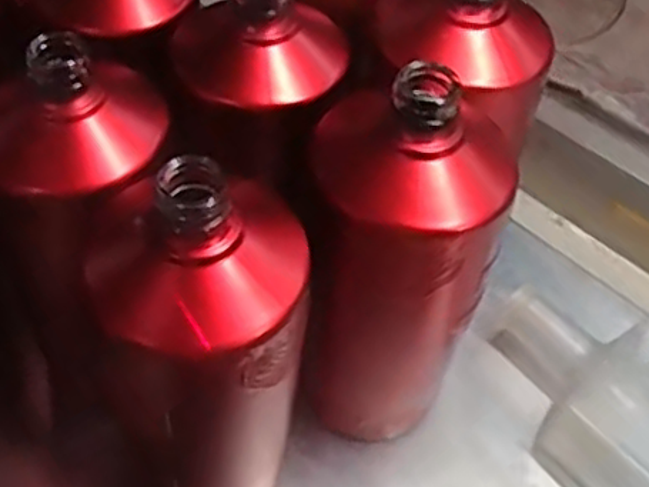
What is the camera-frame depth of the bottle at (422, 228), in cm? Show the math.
Edge pixels: (413, 61), (405, 433)
True size across the view ~ 16.9 cm
Size in the image = sqrt((413 - 405)**2 + (433 - 61)**2) = 372 px
Focal length ~ 830 px
Depth = focal length * true size / size in the image = 830 * 16.9 / 372 = 37.7 cm
